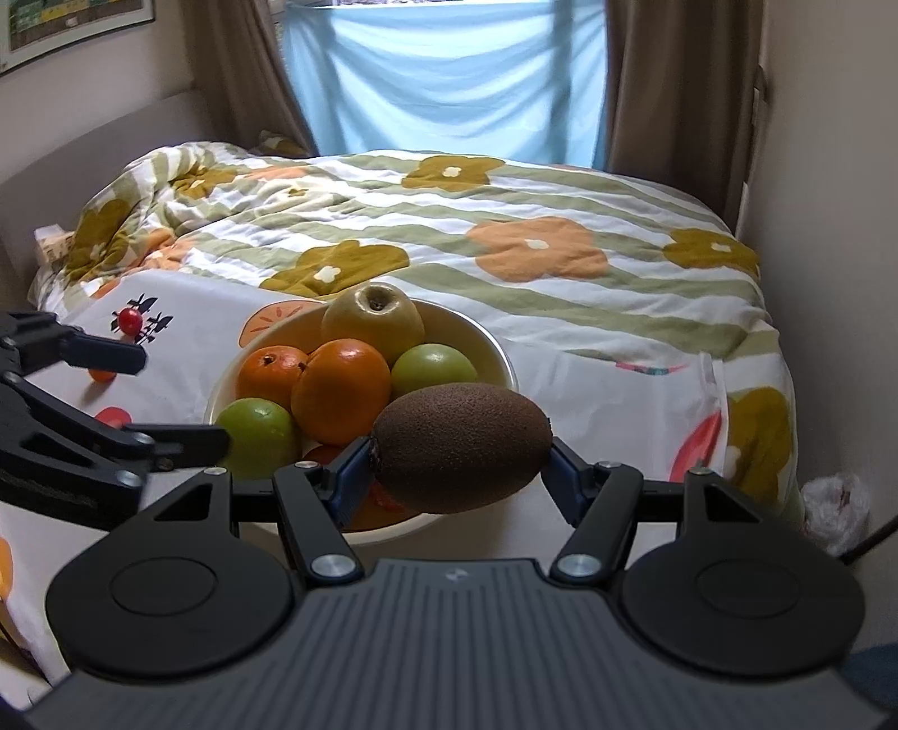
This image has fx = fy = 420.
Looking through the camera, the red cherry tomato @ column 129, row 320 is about 349 mm away.
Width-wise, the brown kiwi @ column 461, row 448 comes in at 41 mm.
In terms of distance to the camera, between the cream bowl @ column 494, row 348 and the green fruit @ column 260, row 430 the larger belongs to the cream bowl.
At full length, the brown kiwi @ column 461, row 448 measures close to 57 mm.
